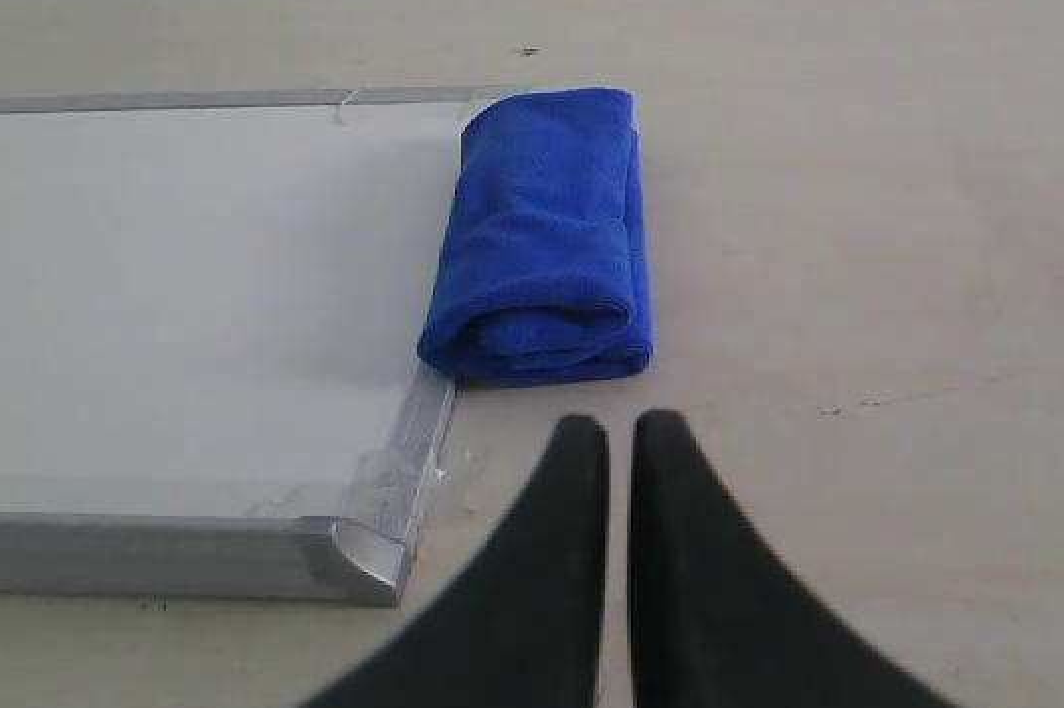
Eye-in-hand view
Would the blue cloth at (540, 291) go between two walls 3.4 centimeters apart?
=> no
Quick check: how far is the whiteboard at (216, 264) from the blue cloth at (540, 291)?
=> 17.5 centimeters
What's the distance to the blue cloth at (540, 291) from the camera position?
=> 34.3 centimeters
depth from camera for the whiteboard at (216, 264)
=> 43.2 centimeters
